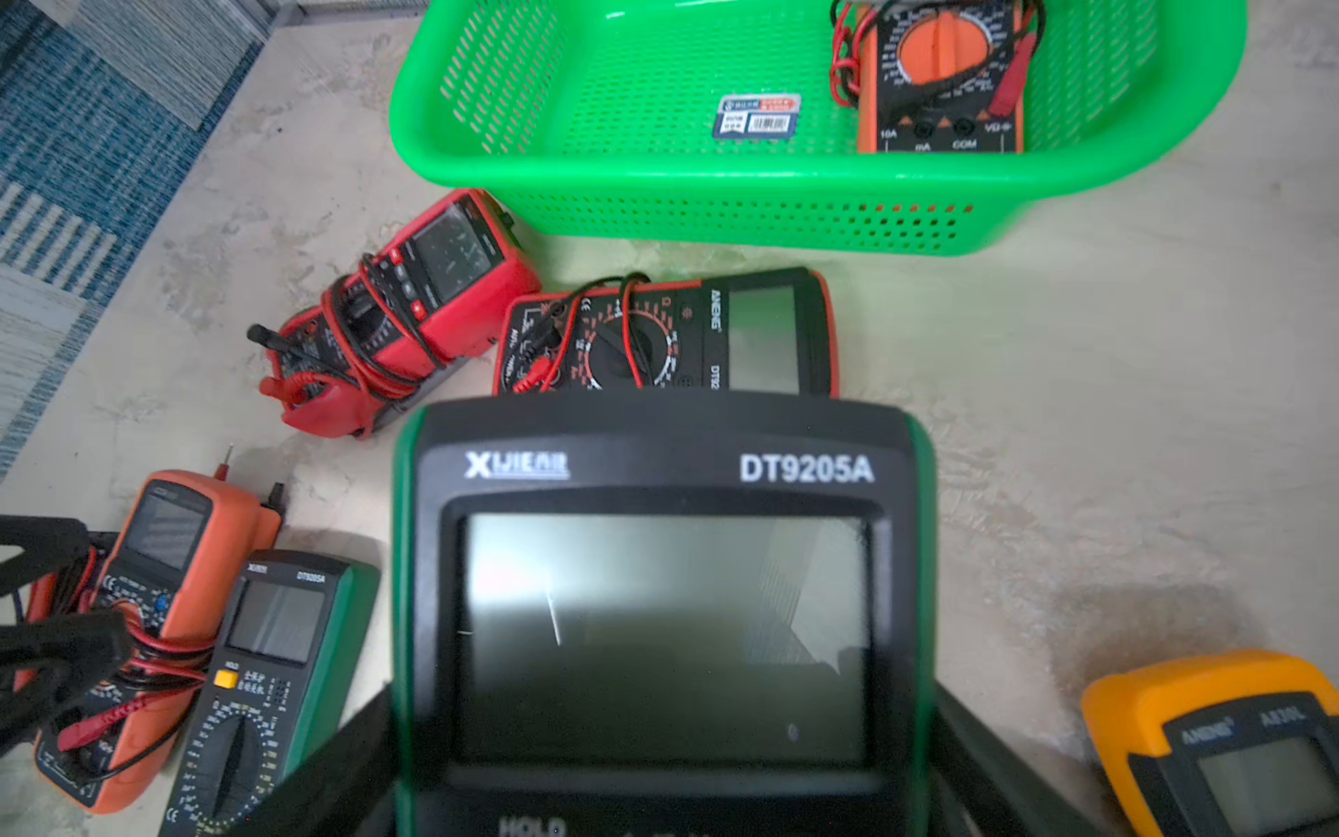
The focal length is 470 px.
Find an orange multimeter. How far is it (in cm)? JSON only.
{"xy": [1215, 734], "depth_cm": 15.6}
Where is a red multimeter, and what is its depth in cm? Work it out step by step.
Location: (360, 356)
Opposite edges: (280, 400), (517, 243)
Size in the image = √((517 − 280)² + (400 − 243)²) = 284 px
Actual size ≈ 16.5 cm
Distance = focal length × actual size ÷ size in the image = 470 × 16.5 ÷ 284 = 27.3 cm
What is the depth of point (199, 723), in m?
0.27
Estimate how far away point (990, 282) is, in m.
0.25
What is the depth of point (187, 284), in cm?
43.8
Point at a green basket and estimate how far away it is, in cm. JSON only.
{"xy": [555, 102], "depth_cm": 36.3}
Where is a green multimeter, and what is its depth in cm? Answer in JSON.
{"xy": [300, 605], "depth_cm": 27.5}
